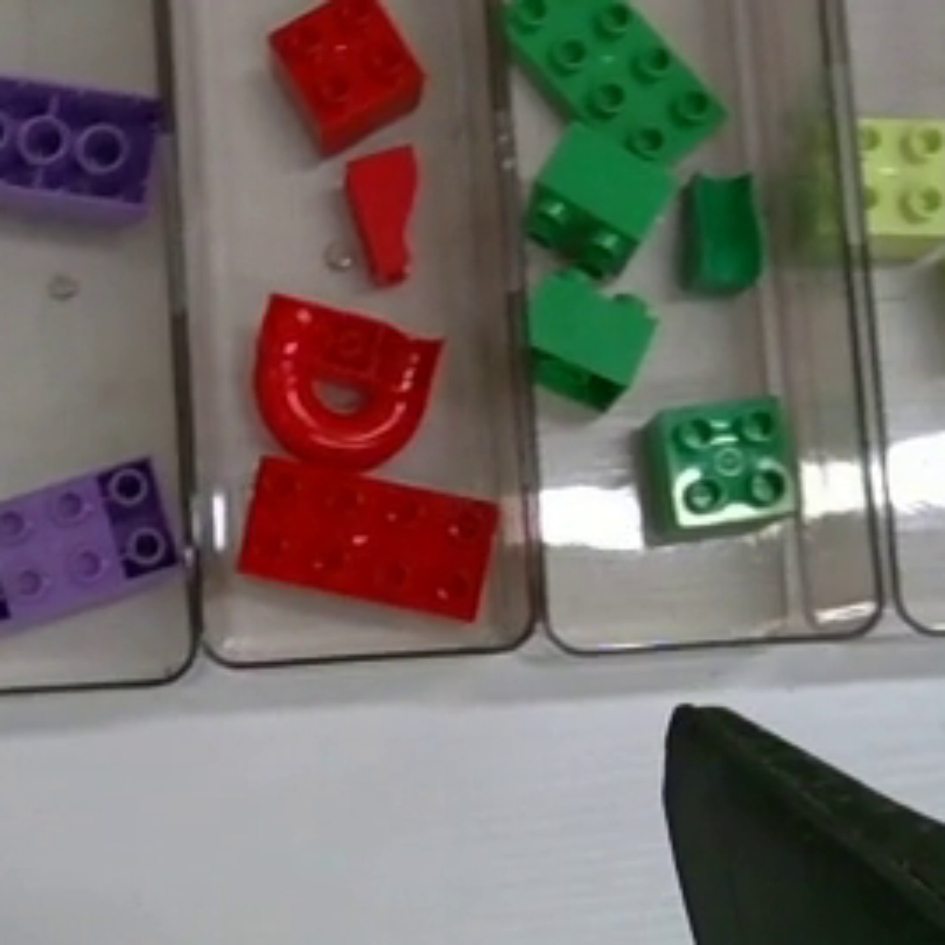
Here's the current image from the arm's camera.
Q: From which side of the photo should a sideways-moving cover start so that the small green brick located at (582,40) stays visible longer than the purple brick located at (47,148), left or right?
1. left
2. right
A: 1
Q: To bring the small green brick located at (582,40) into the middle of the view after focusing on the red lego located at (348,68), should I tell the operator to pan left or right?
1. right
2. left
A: 1
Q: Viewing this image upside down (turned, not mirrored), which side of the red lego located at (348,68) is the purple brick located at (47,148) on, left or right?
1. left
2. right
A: 2
